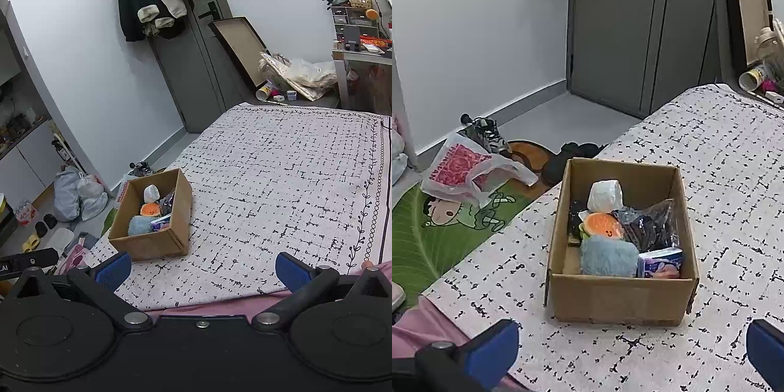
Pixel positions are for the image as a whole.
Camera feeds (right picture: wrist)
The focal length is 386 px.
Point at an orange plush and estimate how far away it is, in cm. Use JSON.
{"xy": [603, 224], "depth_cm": 48.8}
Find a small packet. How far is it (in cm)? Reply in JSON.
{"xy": [661, 261], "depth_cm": 41.0}
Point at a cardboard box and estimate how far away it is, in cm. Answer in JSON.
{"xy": [622, 301], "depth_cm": 39.2}
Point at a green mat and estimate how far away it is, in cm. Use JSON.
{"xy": [441, 228], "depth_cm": 108.6}
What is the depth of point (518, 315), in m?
0.421
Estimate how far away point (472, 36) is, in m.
1.209
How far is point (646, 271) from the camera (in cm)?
40.6
